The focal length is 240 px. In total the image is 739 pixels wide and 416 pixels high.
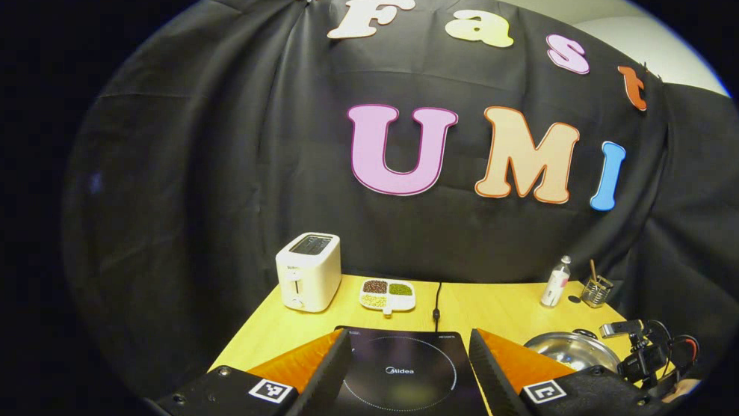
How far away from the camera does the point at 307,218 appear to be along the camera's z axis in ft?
2.57

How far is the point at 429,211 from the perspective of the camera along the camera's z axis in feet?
2.25

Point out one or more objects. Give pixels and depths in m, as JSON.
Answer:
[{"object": "black cloth wall", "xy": [231, 179], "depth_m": 0.706}, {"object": "light wooden table", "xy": [501, 306], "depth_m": 0.562}]

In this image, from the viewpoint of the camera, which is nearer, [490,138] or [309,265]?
[309,265]

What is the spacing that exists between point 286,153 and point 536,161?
0.77 metres

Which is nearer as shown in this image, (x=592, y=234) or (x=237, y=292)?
(x=592, y=234)

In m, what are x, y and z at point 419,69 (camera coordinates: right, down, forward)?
(0.124, -0.468, 0.587)

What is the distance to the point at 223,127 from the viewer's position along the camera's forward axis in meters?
0.63

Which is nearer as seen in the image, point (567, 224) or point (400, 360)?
point (400, 360)

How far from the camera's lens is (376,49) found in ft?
1.99

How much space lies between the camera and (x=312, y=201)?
2.520 feet

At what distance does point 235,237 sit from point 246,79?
618 mm

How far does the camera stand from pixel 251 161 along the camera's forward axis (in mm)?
751

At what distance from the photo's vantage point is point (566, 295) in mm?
554

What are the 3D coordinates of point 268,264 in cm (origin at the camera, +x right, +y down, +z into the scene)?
(-38.0, 22.3, 80.6)

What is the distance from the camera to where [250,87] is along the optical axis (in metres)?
0.66

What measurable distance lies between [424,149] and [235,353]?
0.74m

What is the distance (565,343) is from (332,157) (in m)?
0.82
